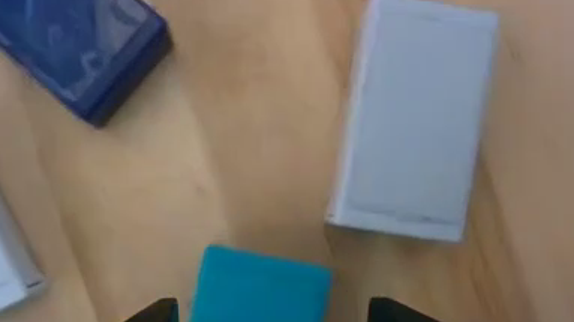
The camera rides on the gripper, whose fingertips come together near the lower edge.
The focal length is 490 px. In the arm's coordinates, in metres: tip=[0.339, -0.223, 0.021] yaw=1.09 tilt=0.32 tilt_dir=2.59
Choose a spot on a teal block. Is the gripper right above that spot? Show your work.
Teal block: pixel (260, 307)
Going straight down, the gripper lands at: (269, 302)
Offset right in the picture ≈ -0.003 m
Offset up in the picture ≈ -0.001 m
Picture right, in the arm's axes = (cos(yaw), sin(yaw)) = (cos(1.09), sin(1.09)) = (0.462, 0.887)
Picture up, in the arm's axes = (-sin(yaw), cos(yaw)) = (-0.887, 0.462)
Move = offset right × picture right + offset up × picture up = -0.003 × (0.462, 0.887) + (-0.001) × (-0.887, 0.462) = (0.000, -0.003) m
New position = tip + move = (0.339, -0.223) + (0.000, -0.003) = (0.339, -0.226) m
Distance to move = √(0.000² + (-0.003)²) = 0.003 m
Lined up (within 0.02 m)? 0.003 < 0.02, so yes
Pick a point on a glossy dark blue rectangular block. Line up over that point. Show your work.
Glossy dark blue rectangular block: pixel (50, 3)
Going straight down, the gripper lands at: (269, 302)
Offset right in the picture ≈ -0.056 m
Offset up in the picture ≈ 0.078 m
Picture right, in the arm's axes = (cos(yaw), sin(yaw)) = (cos(1.09), sin(1.09)) = (0.462, 0.887)
Picture up, in the arm's axes = (-sin(yaw), cos(yaw)) = (-0.887, 0.462)
Move = offset right × picture right + offset up × picture up = -0.056 × (0.462, 0.887) + 0.078 × (-0.887, 0.462) = (-0.095, -0.014) m
New position = tip + move = (0.339, -0.223) + (-0.095, -0.014) = (0.244, -0.237) m
Distance to move = √((-0.095)² + (-0.014)²) = 0.096 m
Lined up already (within 0.02 m)? 0.096 ≥ 0.02, so no
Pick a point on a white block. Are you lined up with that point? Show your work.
White block: pixel (429, 39)
Going straight down, the gripper lands at: (269, 302)
Offset right in the picture ≈ 0.042 m
Offset up in the picture ≈ 0.068 m
Picture right, in the arm's axes = (cos(yaw), sin(yaw)) = (cos(1.09), sin(1.09)) = (0.462, 0.887)
Picture up, in the arm's axes = (-sin(yaw), cos(yaw)) = (-0.887, 0.462)
Move = offset right × picture right + offset up × picture up = 0.042 × (0.462, 0.887) + 0.068 × (-0.887, 0.462) = (-0.041, 0.069) m
New position = tip + move = (0.339, -0.223) + (-0.041, 0.069) = (0.298, -0.154) m
Distance to move = √((-0.041)² + 0.069²) = 0.080 m
Lined up (within 0.02 m)? 0.080 ≥ 0.02, so no
